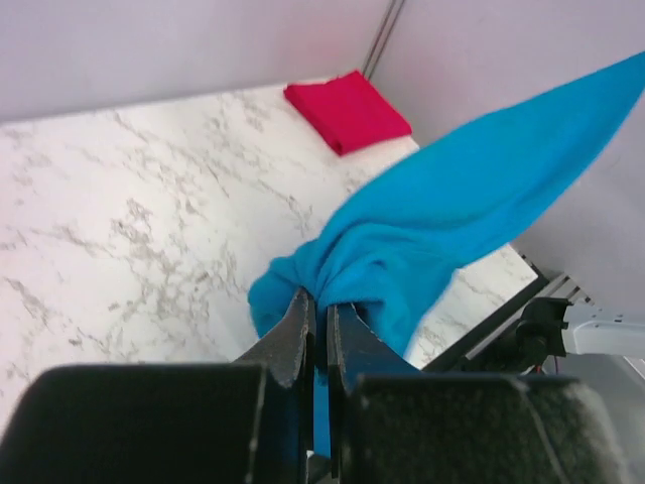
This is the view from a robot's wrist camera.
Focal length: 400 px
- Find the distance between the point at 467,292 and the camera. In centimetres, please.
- 76.3 centimetres.
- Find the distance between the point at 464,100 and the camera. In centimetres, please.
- 92.7 centimetres.
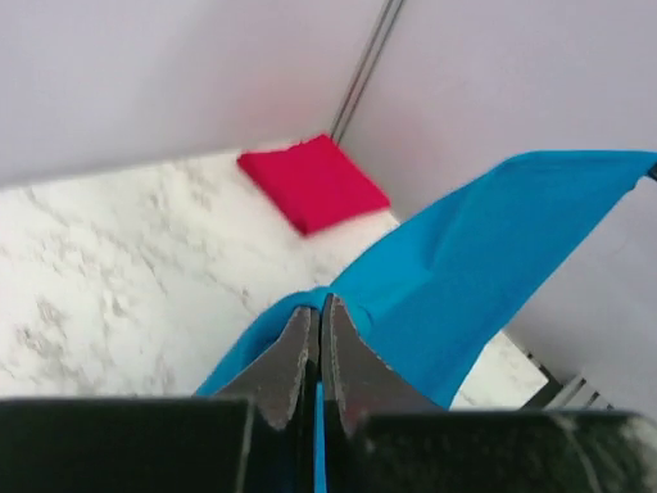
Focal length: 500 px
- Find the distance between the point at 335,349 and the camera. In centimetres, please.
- 10.0 centimetres.
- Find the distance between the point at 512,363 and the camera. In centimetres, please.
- 88.9 centimetres.
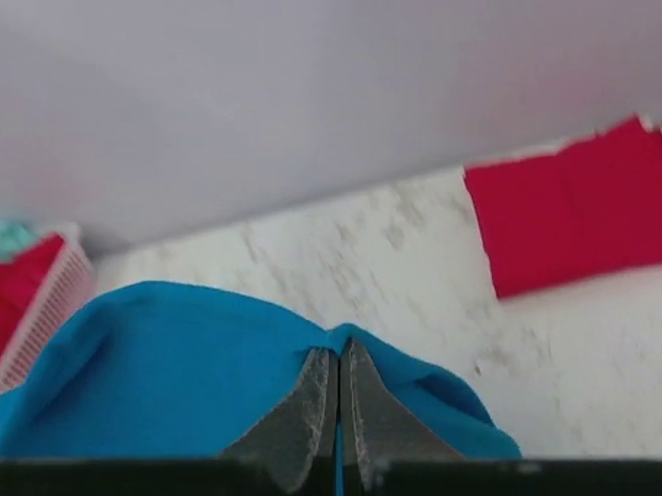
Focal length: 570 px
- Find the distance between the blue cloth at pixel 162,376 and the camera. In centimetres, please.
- 28.1 centimetres.
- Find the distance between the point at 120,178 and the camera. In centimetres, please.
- 91.2 centimetres.
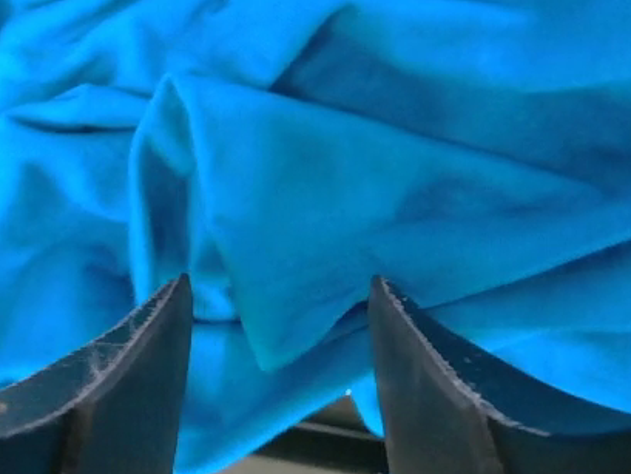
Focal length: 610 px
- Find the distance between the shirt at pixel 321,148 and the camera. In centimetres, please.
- 14.2 centimetres.
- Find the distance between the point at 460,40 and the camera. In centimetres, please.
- 12.9 centimetres.
